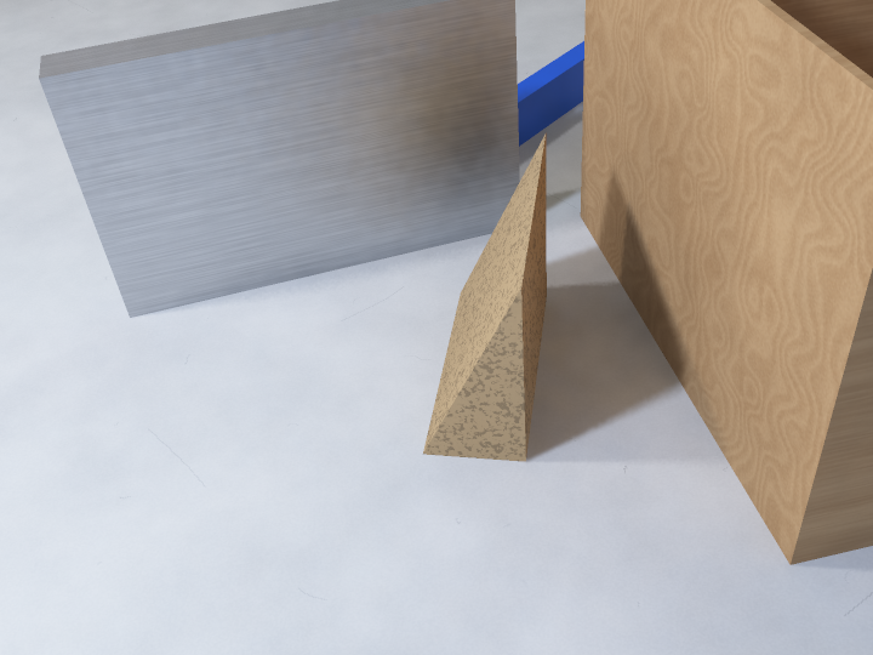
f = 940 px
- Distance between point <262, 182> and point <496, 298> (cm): 12.4 centimeters
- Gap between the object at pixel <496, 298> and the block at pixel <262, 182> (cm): 3.6 centimeters
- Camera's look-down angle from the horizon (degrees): 40 deg
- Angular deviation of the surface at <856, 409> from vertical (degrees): 0 deg
